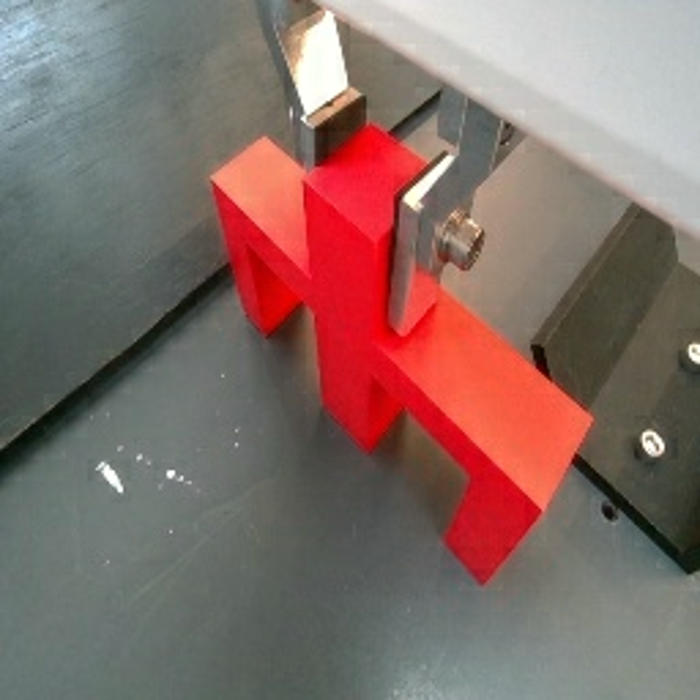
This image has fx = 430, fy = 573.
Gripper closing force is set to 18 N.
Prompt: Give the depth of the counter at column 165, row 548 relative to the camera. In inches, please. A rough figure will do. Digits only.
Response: 7

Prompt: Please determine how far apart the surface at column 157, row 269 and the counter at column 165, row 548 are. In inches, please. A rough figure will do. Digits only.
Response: 4

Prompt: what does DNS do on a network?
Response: translates domain names to IP addresses

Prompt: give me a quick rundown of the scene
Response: Two metal gripper jaws are positioned around the top of a red block with three downward legs, over a scuffed grey surface. A dark panel stands on the left and a black bolted bracket is on the right. A pale grey housing covers the top right corner.

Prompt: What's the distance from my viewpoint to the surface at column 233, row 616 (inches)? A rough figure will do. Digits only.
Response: 7

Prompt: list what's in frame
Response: red three-legged block, metal gripper jaws, grey surface, dark panel, black bracket with bolts

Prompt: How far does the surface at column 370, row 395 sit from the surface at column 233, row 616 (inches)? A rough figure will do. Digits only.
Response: 3

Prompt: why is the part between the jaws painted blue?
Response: The part between the jaws is red, not blue.

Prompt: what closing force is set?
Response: 18 N

